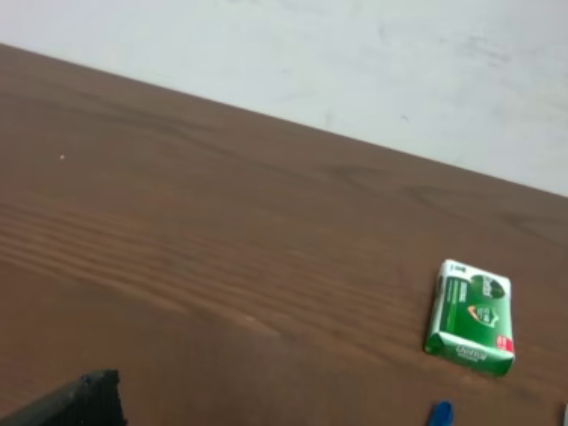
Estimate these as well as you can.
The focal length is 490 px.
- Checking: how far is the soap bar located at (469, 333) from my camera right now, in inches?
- 13.0 in
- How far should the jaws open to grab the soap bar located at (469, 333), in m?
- 0.056 m
